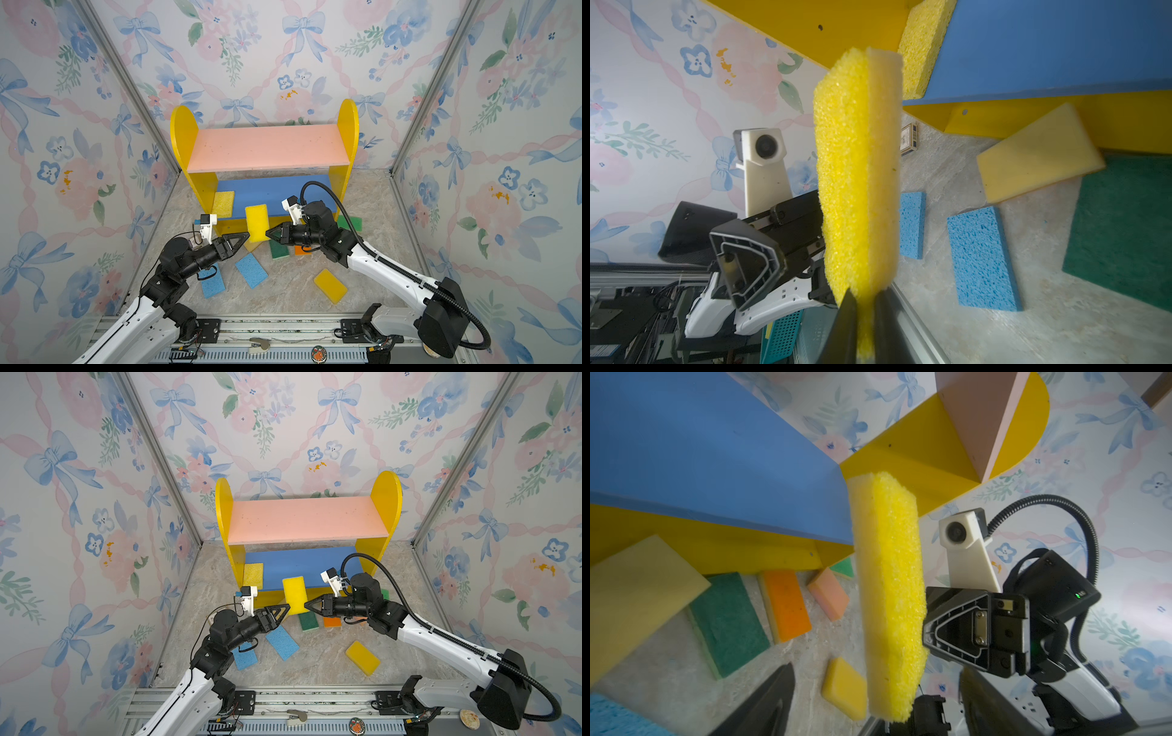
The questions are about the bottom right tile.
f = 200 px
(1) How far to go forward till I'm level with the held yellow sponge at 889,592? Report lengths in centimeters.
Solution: 2.1 cm along the approach axis.
